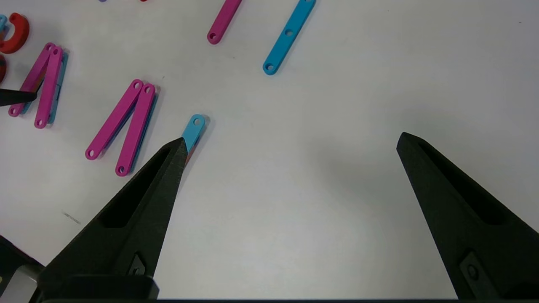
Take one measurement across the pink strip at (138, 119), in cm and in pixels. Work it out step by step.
Physical size ≈ 12.9 cm
Endpoints: (121, 176), (150, 84)
Size in the image = √((150 - 121)² + (176 - 84)²) = 96 px
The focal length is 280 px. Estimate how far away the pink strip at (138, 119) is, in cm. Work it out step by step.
Distance from the camera = focal length · physical size / size in the image = 280 · 12.9 / 96 = 37.6 cm
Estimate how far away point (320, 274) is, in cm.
29.0
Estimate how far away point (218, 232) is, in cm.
32.3
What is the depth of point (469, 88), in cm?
29.1
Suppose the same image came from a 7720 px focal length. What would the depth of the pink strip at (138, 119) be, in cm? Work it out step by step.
Distance from the camera = focal length · physical size / size in the image = 7720 · 12.9 / 96 = 1037.4 cm
